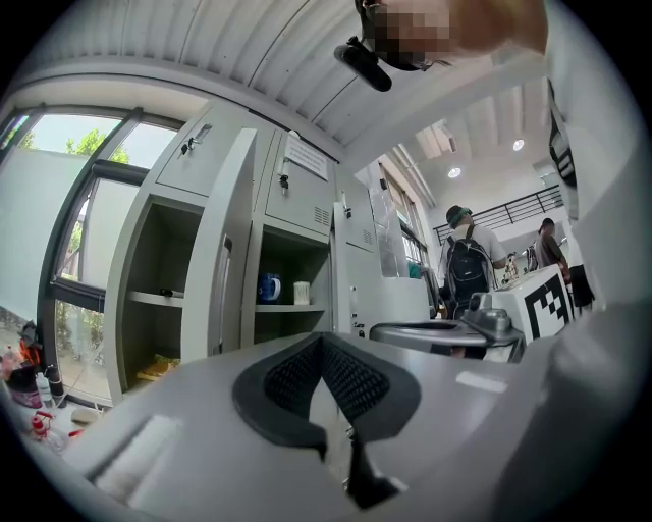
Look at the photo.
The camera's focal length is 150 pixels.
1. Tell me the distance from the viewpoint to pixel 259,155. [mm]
428 millimetres
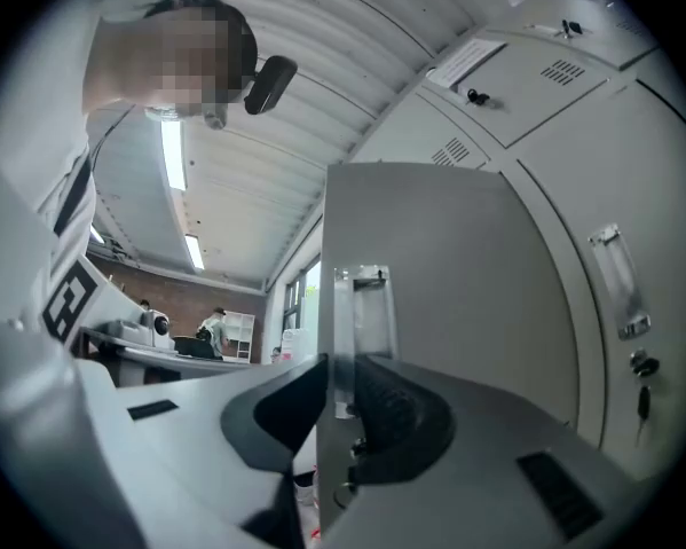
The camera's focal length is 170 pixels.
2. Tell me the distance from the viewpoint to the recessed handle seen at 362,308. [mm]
125 millimetres
